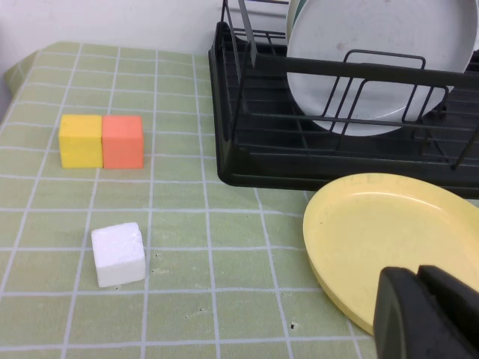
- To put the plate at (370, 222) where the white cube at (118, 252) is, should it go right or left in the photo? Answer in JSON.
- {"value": "left"}
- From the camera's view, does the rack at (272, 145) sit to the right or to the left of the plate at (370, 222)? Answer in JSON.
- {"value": "left"}
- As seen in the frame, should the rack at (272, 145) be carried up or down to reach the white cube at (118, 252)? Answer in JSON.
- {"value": "down"}
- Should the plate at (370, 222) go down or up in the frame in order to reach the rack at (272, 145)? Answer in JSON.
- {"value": "up"}
